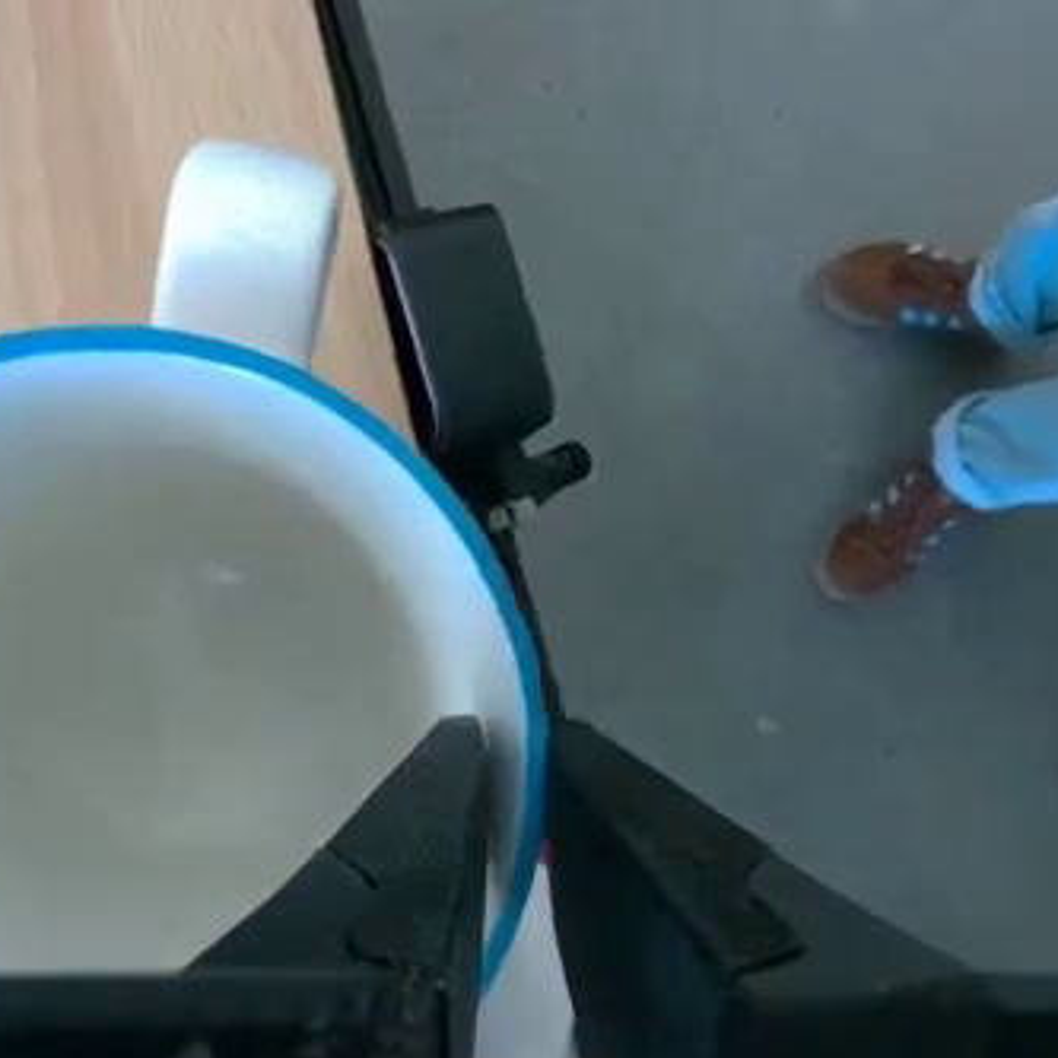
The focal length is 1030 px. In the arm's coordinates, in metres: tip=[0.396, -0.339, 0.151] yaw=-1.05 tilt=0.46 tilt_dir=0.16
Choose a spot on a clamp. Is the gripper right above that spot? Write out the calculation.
Clamp: pixel (462, 303)
Spot straight below the gripper: (400, 717)
Gap right in the image ≈ 0.012 m
Gap up in the image ≈ 0.079 m
Image right, in the arm's axes = (cos(yaw), sin(yaw)) = (cos(-1.05), sin(-1.05)) = (0.498, -0.867)
Image up, in the arm's axes = (-sin(yaw), cos(yaw)) = (0.867, 0.498)
Move = gap right × image right + gap up × image up = 0.012 × (0.498, -0.867) + 0.079 × (0.867, 0.498) = (0.074, 0.029) m
Target = tip + move = (0.396, -0.339) + (0.074, 0.029) = (0.470, -0.310) m
Distance to move = √(0.074² + 0.029²) = 0.079 m
Lined up (within 0.02 m)? 0.079 ≥ 0.02, so no
